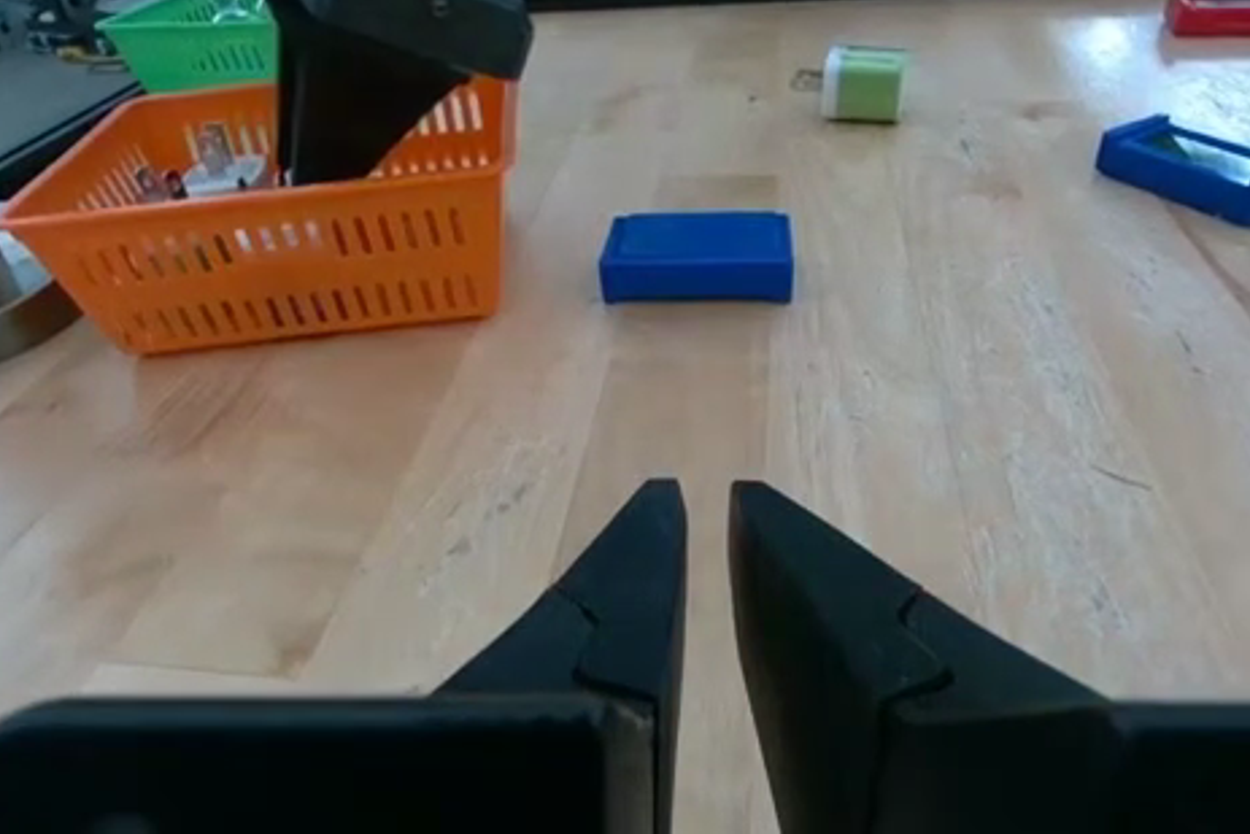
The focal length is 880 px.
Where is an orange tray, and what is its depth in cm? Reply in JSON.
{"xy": [292, 263], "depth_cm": 26.2}
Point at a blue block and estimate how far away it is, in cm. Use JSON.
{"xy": [681, 255], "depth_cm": 28.0}
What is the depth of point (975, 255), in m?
0.294
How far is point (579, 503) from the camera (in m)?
0.214
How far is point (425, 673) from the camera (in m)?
0.178
